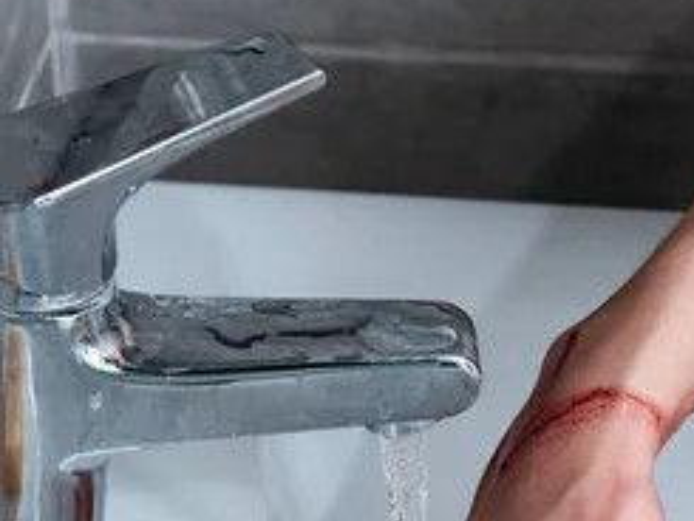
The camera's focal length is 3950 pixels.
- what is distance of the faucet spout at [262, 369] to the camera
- Depth: 105.7cm.
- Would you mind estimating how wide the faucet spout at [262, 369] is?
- Approximately 3.5cm.
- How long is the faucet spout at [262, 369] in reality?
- Estimated 10.8cm.
